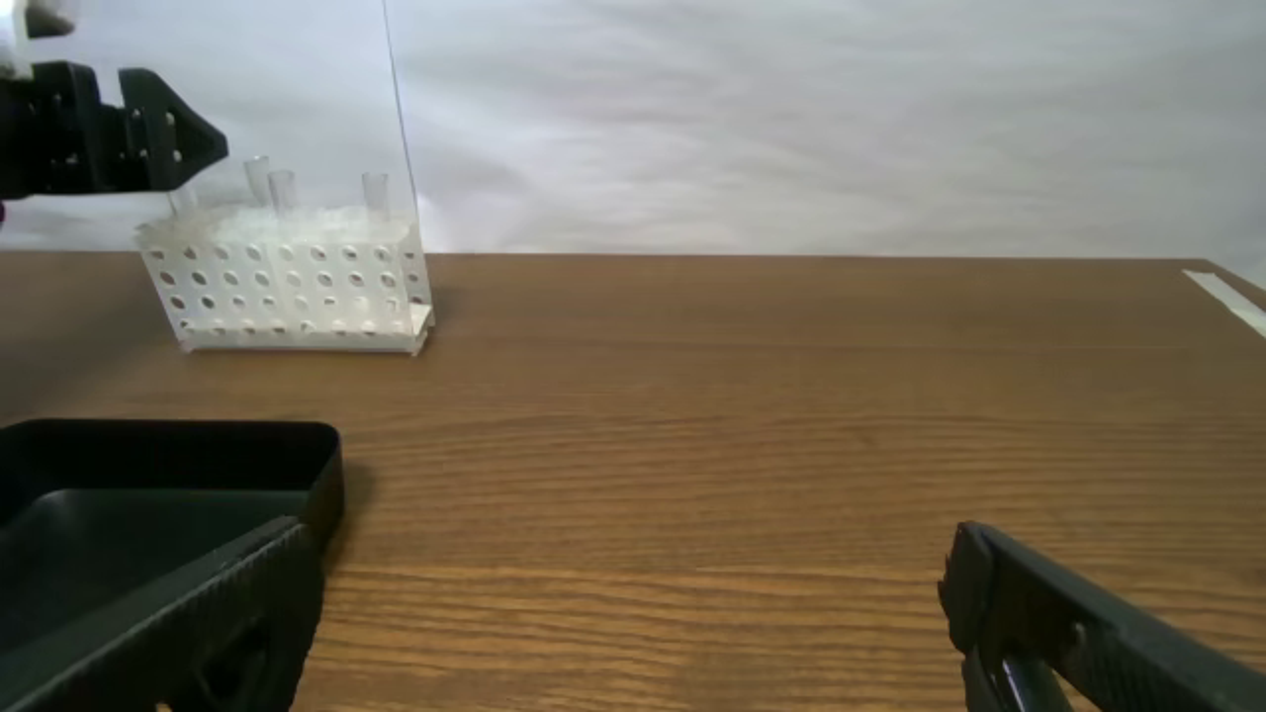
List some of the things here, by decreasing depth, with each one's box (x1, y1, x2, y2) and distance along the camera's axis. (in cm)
white test tube rack: [136, 156, 433, 354], 45.3 cm
black plastic bin: [0, 419, 344, 710], 33.3 cm

